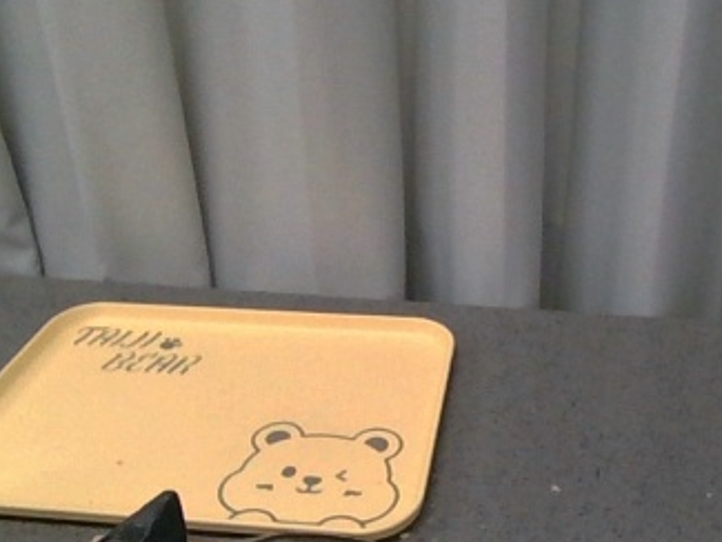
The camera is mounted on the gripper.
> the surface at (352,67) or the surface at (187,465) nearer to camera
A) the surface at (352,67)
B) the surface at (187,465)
B) the surface at (187,465)
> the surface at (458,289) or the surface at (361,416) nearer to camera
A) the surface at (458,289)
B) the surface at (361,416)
B) the surface at (361,416)
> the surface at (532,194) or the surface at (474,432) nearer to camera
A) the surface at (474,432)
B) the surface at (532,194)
A) the surface at (474,432)
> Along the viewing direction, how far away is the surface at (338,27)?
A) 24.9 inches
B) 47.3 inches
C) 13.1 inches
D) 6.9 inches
A) 24.9 inches
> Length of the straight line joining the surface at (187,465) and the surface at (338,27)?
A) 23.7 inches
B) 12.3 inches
B) 12.3 inches
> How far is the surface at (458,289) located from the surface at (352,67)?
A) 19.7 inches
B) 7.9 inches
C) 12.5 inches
B) 7.9 inches
